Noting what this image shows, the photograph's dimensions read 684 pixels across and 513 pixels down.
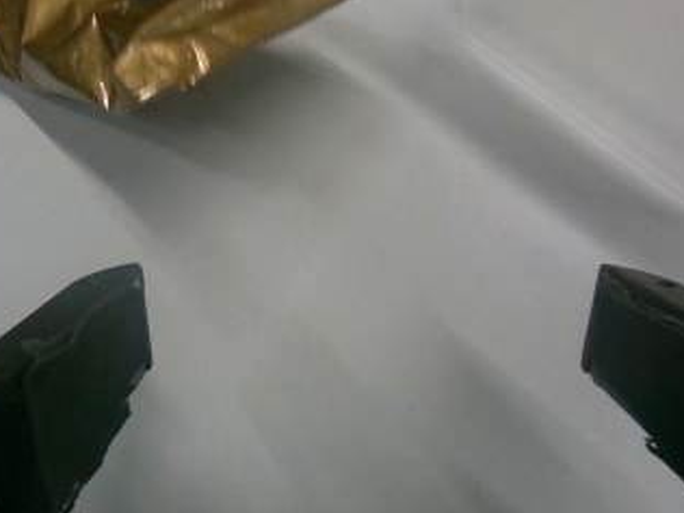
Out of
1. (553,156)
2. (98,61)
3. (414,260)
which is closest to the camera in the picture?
(98,61)

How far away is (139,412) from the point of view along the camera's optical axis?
4.78 inches

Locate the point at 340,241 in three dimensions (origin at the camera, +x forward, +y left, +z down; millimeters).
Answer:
(150, 1, -5)

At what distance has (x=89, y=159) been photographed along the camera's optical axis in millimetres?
160

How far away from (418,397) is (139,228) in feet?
0.326

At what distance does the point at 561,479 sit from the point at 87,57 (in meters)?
0.165

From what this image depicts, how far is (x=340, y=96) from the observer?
18.0cm

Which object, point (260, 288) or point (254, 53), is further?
point (254, 53)

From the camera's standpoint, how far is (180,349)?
0.427 feet

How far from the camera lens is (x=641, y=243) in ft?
0.512

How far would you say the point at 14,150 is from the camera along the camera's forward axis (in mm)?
160

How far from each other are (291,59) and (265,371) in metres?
0.125

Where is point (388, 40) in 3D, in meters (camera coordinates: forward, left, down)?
(0.196, -0.019, -0.090)

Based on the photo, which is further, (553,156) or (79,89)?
(553,156)

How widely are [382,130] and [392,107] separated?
1.3 cm

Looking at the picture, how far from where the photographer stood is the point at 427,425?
0.410ft

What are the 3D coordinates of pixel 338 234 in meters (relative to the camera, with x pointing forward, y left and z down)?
(0.151, 0.001, -0.007)

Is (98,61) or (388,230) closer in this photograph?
(98,61)

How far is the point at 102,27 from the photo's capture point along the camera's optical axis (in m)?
0.120

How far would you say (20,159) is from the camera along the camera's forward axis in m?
0.158

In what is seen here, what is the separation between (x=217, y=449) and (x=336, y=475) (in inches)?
1.22

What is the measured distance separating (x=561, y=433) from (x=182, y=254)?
0.119 meters

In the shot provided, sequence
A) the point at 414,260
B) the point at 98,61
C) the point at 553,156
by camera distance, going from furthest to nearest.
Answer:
1. the point at 553,156
2. the point at 414,260
3. the point at 98,61
